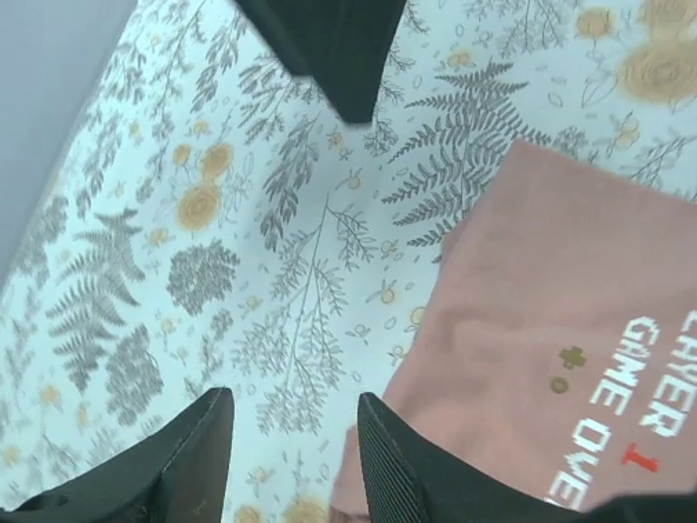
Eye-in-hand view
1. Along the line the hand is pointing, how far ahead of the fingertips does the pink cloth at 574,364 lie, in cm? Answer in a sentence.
Projected onto the approach axis, the distance from the fingertips to the pink cloth at 574,364 comes to 6.7 cm.
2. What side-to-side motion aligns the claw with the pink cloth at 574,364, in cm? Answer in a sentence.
In the left-right direction, the pink cloth at 574,364 is displaced from the claw by 12.9 cm to the right.
